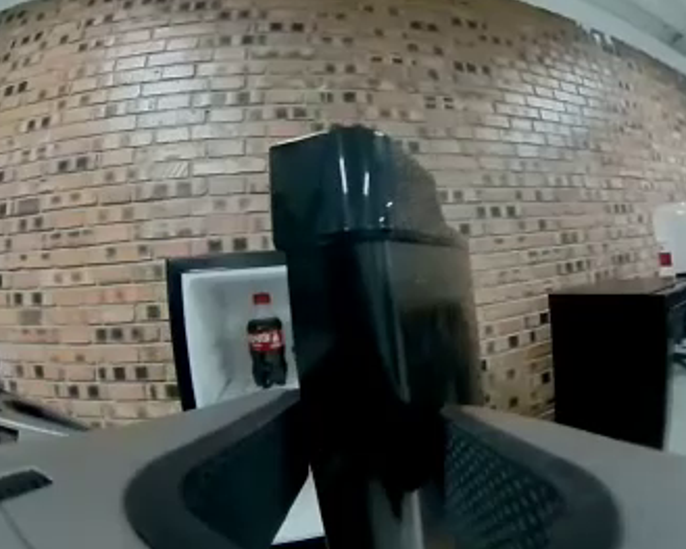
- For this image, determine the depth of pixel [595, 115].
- Approximately 46in.
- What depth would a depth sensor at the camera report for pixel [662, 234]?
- Approximately 36in.
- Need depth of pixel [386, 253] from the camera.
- Approximately 4in.
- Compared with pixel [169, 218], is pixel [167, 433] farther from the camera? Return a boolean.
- False
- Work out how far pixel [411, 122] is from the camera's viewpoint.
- Approximately 40in.
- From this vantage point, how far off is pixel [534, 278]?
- Approximately 43in.
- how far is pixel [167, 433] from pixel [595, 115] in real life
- Approximately 74in.
